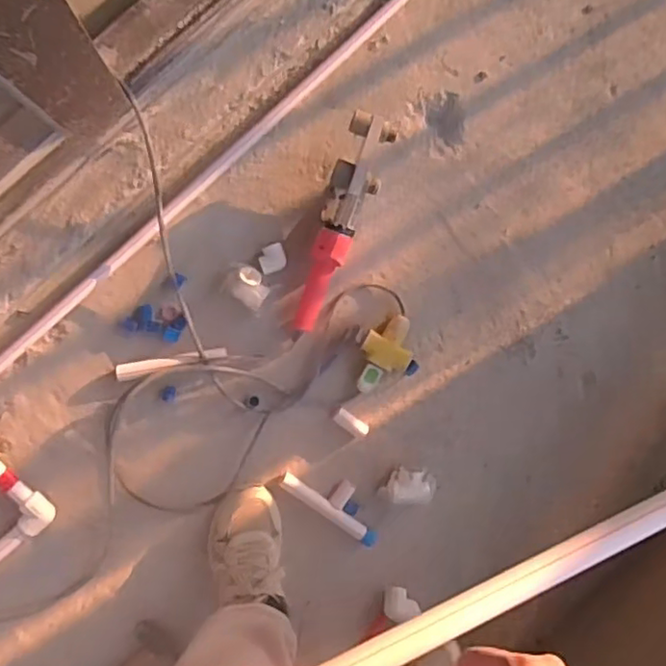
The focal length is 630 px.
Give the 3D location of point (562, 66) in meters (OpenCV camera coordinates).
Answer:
(0.389, -0.451, 1.063)

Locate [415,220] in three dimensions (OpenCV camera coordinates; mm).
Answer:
(137, -187, 1045)

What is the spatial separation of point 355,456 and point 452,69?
660 millimetres

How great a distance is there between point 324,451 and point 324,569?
21.3 centimetres

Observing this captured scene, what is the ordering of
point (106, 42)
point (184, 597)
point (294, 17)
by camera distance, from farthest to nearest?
point (184, 597)
point (294, 17)
point (106, 42)

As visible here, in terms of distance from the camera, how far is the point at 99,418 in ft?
3.225

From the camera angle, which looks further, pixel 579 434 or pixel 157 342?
pixel 579 434

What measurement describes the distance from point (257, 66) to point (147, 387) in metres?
0.517

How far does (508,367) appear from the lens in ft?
3.546

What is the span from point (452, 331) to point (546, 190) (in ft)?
0.946

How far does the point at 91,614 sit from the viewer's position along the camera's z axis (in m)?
1.018

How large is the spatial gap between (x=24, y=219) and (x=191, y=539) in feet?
1.820

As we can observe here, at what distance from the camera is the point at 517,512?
3.599ft

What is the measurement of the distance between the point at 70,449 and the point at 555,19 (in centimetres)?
106.2

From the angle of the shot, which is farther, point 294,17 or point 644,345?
point 644,345

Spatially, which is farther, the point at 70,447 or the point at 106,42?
the point at 70,447

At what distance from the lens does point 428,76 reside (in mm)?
1028

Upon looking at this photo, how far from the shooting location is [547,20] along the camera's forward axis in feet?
3.445

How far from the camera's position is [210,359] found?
0.986 meters

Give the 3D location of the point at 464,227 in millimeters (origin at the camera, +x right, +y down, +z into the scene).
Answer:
(222, -178, 1058)

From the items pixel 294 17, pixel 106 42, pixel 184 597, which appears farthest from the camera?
pixel 184 597

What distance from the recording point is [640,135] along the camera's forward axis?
1.091m

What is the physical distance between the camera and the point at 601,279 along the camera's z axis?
1.081 m
